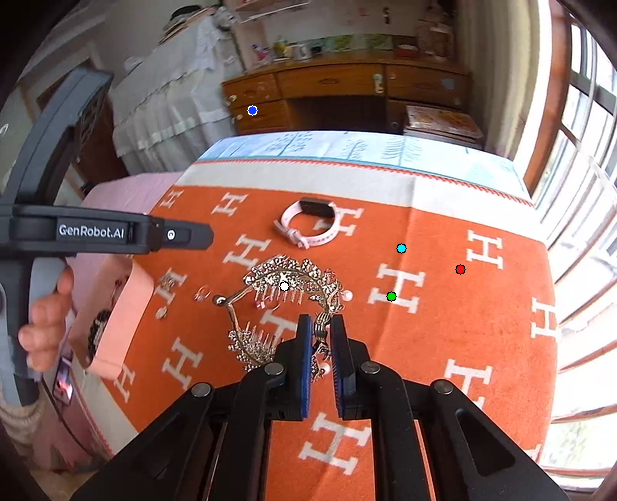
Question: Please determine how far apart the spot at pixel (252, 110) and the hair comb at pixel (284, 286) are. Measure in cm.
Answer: 126.8

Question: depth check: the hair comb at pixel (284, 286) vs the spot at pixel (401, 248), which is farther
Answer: spot at pixel (401, 248)

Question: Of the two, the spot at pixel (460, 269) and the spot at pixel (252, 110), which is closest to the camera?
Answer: spot at pixel (460, 269)

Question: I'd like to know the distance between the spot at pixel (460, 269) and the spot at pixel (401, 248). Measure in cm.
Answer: 6.7

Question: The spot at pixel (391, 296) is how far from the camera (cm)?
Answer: 21.0

